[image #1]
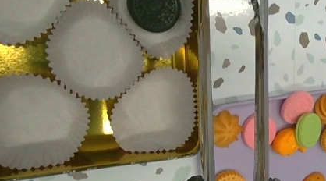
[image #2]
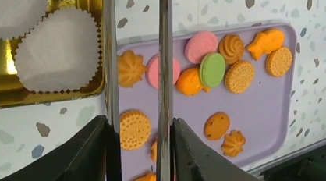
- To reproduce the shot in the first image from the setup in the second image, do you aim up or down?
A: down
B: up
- B
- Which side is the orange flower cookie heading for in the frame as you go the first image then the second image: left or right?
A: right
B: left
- B
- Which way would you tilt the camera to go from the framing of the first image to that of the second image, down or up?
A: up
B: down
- B
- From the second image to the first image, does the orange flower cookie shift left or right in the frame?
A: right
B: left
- A
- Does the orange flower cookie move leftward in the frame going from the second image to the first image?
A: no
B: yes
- A
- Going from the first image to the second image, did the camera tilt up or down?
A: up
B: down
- B
